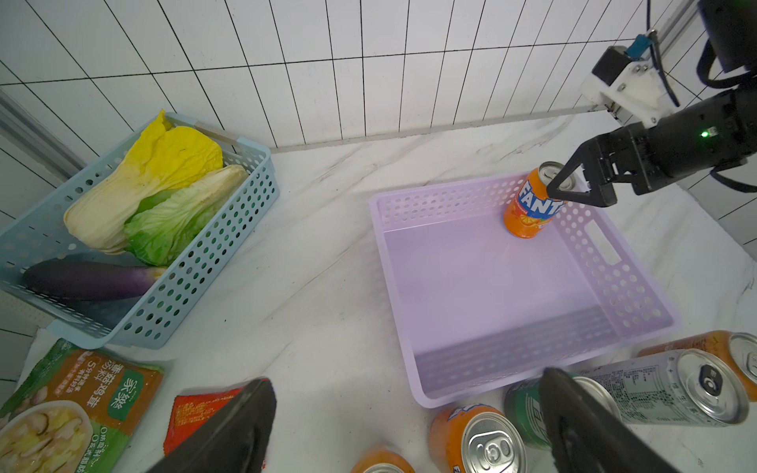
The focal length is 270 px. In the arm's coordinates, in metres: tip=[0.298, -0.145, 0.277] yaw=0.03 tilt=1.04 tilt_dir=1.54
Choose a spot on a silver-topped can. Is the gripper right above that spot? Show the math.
Silver-topped can: pixel (676, 386)
Going straight down, the gripper lands at: (370, 409)
Gap right in the picture ~ 0.252 m
Gap up in the picture ~ 0.011 m
Picture right, in the arm's axes = (cos(yaw), sin(yaw)) = (cos(0.03), sin(0.03)) = (1.000, 0.030)
Picture up, in the arm's axes = (-sin(yaw), cos(yaw)) = (-0.030, 1.000)
Move = gap right * picture right + gap up * picture up = 0.252 * (1.000, 0.030) + 0.011 * (-0.030, 1.000) = (0.252, 0.019) m
Target = tip + move = (0.298, -0.145) + (0.252, 0.019) = (0.550, -0.126) m
Length of the move = sqrt(0.252**2 + 0.019**2) = 0.253 m
Lined up (within 0.02 m)? 0.253 >= 0.02, so no
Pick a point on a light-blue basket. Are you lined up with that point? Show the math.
Light-blue basket: pixel (140, 321)
Going straight down, the gripper lands at: (370, 409)
Gap right in the picture ~ -0.257 m
Gap up in the picture ~ 0.076 m
Picture right, in the arm's axes = (cos(yaw), sin(yaw)) = (cos(0.03), sin(0.03)) = (1.000, 0.030)
Picture up, in the arm's axes = (-sin(yaw), cos(yaw)) = (-0.030, 1.000)
Move = gap right * picture right + gap up * picture up = -0.257 * (1.000, 0.030) + 0.076 * (-0.030, 1.000) = (-0.259, 0.068) m
Target = tip + move = (0.298, -0.145) + (-0.259, 0.068) = (0.039, -0.077) m
Length of the move = sqrt((-0.259)**2 + 0.068**2) = 0.268 m
Lined up (within 0.02 m)? 0.268 >= 0.02, so no
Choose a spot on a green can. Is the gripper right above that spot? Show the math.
Green can: pixel (521, 409)
Going straight down, the gripper lands at: (370, 409)
Gap right in the picture ~ 0.158 m
Gap up in the picture ~ -0.002 m
Picture right, in the arm's axes = (cos(yaw), sin(yaw)) = (cos(0.03), sin(0.03)) = (1.000, 0.030)
Picture up, in the arm's axes = (-sin(yaw), cos(yaw)) = (-0.030, 1.000)
Move = gap right * picture right + gap up * picture up = 0.158 * (1.000, 0.030) + (-0.002) * (-0.030, 1.000) = (0.158, 0.003) m
Target = tip + move = (0.298, -0.145) + (0.158, 0.003) = (0.456, -0.142) m
Length of the move = sqrt(0.158**2 + 0.003**2) = 0.158 m
Lined up (within 0.02 m)? 0.158 >= 0.02, so no
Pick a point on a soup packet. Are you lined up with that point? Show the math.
Soup packet: pixel (88, 386)
Going straight down, the gripper lands at: (370, 409)
Gap right in the picture ~ -0.316 m
Gap up in the picture ~ 0.020 m
Picture right, in the arm's axes = (cos(yaw), sin(yaw)) = (cos(0.03), sin(0.03)) = (1.000, 0.030)
Picture up, in the arm's axes = (-sin(yaw), cos(yaw)) = (-0.030, 1.000)
Move = gap right * picture right + gap up * picture up = -0.316 * (1.000, 0.030) + 0.020 * (-0.030, 1.000) = (-0.317, 0.011) m
Target = tip + move = (0.298, -0.145) + (-0.317, 0.011) = (-0.019, -0.134) m
Length of the move = sqrt((-0.317)**2 + 0.011**2) = 0.317 m
Lined up (within 0.02 m)? 0.317 >= 0.02, so no
